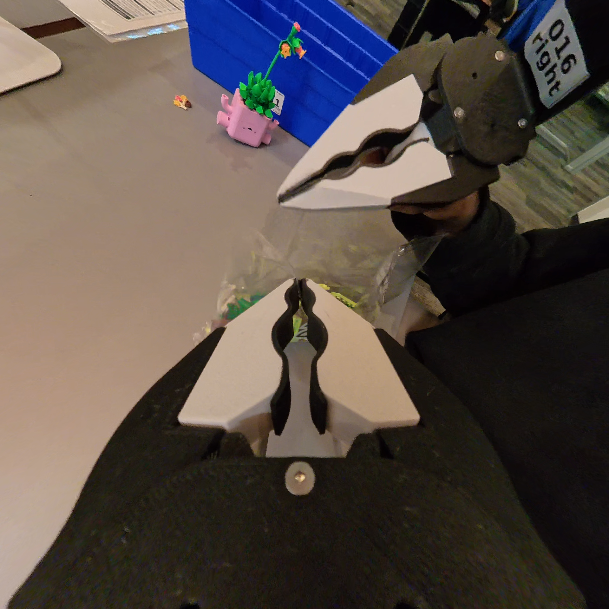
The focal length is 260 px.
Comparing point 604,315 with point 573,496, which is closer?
point 573,496

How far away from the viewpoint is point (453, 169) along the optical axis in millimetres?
152

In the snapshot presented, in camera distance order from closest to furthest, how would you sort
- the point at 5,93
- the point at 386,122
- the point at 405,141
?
the point at 386,122 → the point at 405,141 → the point at 5,93

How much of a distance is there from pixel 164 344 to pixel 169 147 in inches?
10.01

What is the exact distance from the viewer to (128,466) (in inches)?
2.18

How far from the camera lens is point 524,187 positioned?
7.540ft

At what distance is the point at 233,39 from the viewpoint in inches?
13.26

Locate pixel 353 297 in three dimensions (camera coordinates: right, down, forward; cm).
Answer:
(6.5, -0.9, 34.1)

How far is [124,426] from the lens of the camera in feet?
0.208

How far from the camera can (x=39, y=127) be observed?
27.5 centimetres

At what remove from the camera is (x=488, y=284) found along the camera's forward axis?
332 mm

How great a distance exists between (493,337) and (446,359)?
0.051m

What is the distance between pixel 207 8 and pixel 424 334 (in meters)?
0.495

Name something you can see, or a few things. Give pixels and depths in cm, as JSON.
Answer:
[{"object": "blue bin", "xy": [263, 49], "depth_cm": 33.1}, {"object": "pink pot model", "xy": [247, 118], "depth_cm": 33.2}, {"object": "grey table", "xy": [99, 230], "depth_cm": 25.6}]

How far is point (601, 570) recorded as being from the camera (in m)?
0.154

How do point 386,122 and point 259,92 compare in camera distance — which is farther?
point 259,92

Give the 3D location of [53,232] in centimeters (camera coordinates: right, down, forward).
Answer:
(-23.7, -6.9, 24.2)

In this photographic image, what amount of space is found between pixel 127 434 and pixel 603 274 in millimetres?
365
